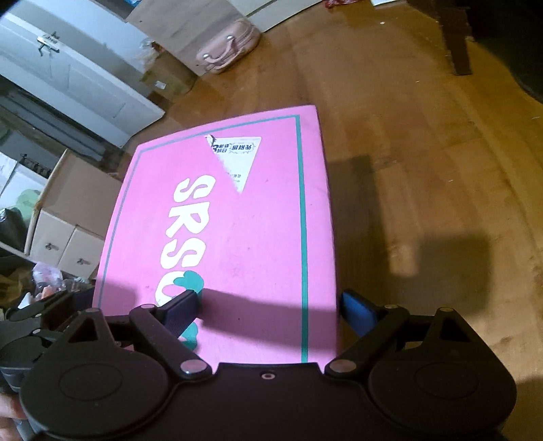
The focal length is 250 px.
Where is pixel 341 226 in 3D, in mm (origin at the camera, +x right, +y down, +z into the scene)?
(85, -11, 285)

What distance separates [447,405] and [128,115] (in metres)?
1.76

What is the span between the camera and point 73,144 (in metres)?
1.98

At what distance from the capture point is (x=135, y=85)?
42.76 inches

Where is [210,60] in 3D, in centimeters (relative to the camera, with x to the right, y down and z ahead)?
(-24.5, -74.0, 86.0)

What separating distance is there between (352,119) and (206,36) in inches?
42.85

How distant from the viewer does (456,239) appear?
0.20 meters

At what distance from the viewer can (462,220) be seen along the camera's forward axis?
0.646 ft

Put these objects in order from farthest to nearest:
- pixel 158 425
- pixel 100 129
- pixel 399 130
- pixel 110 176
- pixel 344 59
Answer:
pixel 100 129 → pixel 110 176 → pixel 344 59 → pixel 399 130 → pixel 158 425

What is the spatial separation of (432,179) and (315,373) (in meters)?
0.27

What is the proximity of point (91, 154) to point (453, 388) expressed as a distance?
115.29 inches

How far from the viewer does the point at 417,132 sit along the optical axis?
26.2 centimetres

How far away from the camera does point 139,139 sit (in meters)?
1.44

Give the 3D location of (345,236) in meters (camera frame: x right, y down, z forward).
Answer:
(0.088, 0.001, 0.276)

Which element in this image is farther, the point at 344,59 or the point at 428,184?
the point at 344,59

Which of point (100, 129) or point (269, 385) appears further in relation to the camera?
point (100, 129)

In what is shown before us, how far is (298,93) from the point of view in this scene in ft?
1.54

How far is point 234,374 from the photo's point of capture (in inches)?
2.08

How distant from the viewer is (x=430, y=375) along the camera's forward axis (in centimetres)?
4.5

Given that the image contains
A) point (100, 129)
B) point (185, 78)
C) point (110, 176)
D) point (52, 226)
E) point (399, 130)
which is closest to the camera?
point (399, 130)

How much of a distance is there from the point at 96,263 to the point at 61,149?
2215mm

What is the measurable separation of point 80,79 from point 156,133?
0.67 metres

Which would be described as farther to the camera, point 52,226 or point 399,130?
point 52,226
